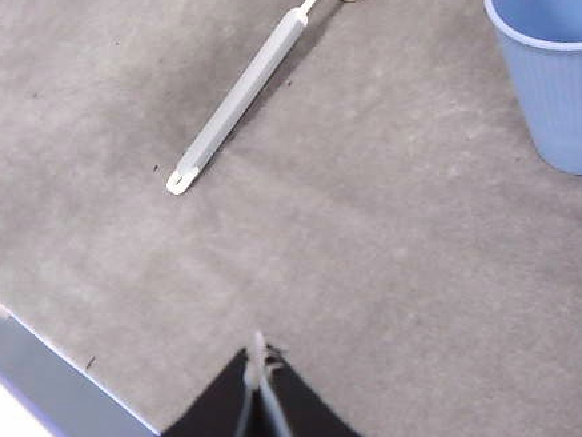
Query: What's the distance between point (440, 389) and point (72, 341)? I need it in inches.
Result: 9.9 in.
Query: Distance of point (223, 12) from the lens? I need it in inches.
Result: 21.1 in.
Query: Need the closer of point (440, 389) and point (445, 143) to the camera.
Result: Point (440, 389).
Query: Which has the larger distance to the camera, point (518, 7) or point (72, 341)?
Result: Point (72, 341).
